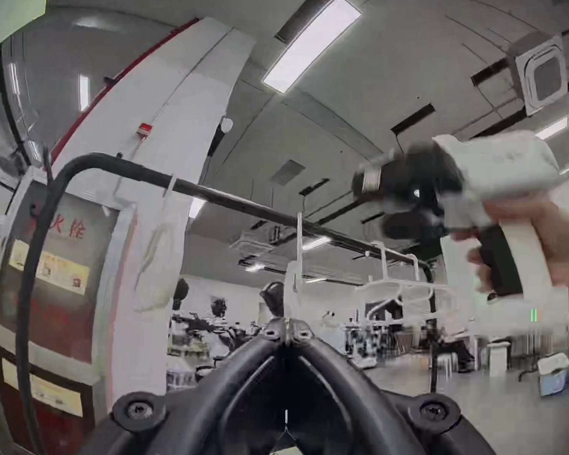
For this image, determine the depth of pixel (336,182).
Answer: 5.14 metres
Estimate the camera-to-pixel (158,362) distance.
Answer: 0.87 metres
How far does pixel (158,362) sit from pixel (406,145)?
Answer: 5.54 metres
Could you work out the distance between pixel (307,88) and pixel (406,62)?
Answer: 1.88 metres
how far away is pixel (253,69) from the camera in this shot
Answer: 3.03 metres
